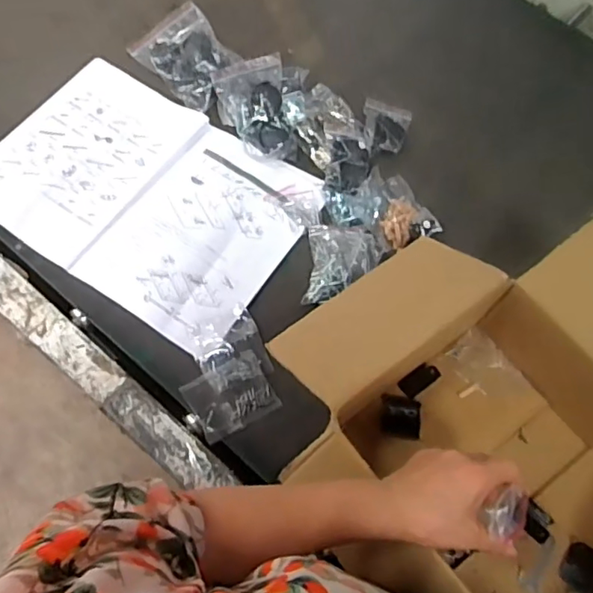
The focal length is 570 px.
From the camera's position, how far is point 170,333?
662mm

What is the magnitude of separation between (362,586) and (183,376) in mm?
371

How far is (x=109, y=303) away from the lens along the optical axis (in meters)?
0.677

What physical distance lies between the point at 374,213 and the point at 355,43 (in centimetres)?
33.2

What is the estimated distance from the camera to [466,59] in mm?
866

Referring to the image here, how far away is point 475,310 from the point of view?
23.63 inches

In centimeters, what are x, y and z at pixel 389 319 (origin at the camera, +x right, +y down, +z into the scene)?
(9.9, 2.5, 60.9)

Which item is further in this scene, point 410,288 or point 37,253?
point 37,253

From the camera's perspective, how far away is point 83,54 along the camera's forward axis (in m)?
0.846

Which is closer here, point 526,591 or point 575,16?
point 526,591

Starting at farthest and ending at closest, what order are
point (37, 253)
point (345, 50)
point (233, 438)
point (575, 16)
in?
point (575, 16)
point (345, 50)
point (37, 253)
point (233, 438)

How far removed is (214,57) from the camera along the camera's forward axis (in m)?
0.808

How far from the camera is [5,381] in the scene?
150.2 cm

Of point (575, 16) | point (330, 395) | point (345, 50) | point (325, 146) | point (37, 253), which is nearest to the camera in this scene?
point (330, 395)

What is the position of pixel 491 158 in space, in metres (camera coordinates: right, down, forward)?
(0.270, -0.190, 0.805)

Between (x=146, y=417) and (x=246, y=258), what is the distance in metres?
0.230

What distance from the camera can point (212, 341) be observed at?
2.176ft

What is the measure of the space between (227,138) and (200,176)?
0.242 feet

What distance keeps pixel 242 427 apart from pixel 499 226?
0.448 m

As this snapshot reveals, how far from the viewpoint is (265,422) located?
2.091 feet

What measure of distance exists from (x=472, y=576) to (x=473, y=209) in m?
0.470

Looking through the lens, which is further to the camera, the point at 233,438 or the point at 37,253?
the point at 37,253

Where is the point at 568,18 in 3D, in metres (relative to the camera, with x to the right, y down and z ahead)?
(0.483, -0.494, 1.049)
